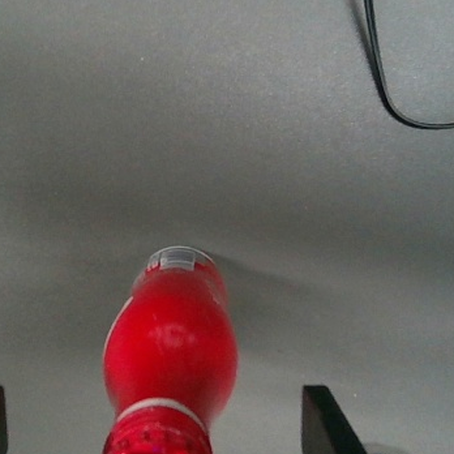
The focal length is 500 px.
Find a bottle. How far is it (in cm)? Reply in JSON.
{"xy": [171, 346], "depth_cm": 15.9}
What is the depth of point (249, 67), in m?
0.281
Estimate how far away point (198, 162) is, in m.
0.288
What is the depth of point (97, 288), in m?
0.298
